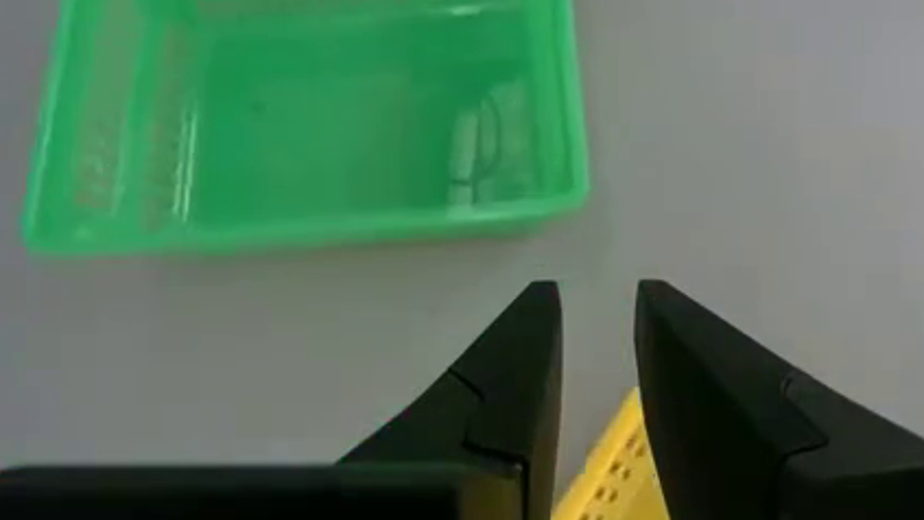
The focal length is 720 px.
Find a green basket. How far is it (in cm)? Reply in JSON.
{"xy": [315, 84], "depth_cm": 25.8}
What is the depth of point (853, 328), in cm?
22.4
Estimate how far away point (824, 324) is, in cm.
22.5
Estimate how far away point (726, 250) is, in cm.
23.4
